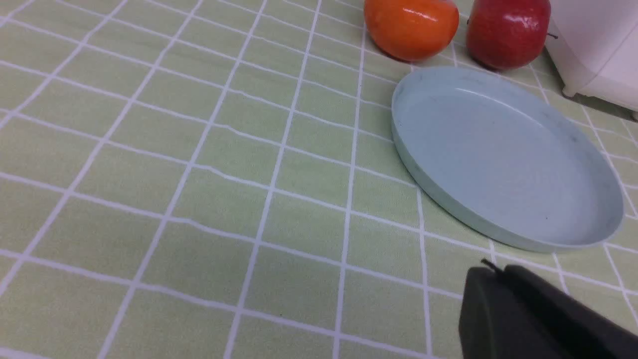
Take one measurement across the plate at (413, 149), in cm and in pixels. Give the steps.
Actual span ≈ 18.4 cm
Opposite edges: (393, 93), (615, 231)
Span in the image = √((615 − 393)² + (231 − 93)²) = 261 px
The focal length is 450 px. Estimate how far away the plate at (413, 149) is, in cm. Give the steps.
Depth = focal length × actual span ÷ span in the image = 450 × 18.4 ÷ 261 = 31.7 cm
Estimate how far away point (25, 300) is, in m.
0.184
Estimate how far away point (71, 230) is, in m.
0.210
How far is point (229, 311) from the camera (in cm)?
20.7
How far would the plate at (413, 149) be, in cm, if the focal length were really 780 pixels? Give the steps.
Depth = focal length × actual span ÷ span in the image = 780 × 18.4 ÷ 261 = 55.0 cm
